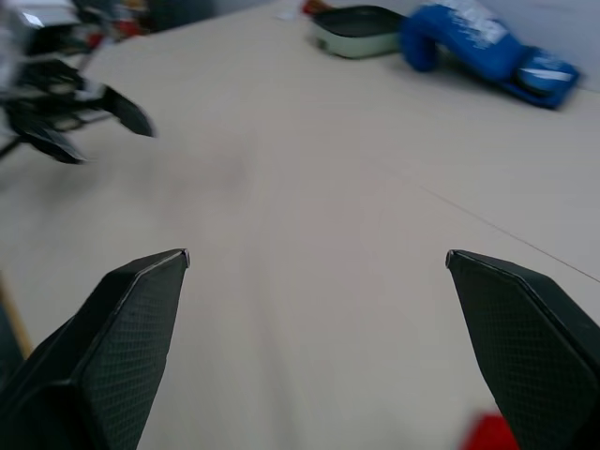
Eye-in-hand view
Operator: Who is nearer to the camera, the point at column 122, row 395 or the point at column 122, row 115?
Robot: From the camera's viewpoint, the closer of the point at column 122, row 395 and the point at column 122, row 115 is the point at column 122, row 395.
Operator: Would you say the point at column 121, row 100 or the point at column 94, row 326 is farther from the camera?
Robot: Between the point at column 121, row 100 and the point at column 94, row 326, the greater distance from the camera belongs to the point at column 121, row 100.
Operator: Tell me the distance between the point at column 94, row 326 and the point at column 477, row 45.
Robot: In the real scene, the point at column 94, row 326 and the point at column 477, row 45 are separated by 607 mm, point to point.
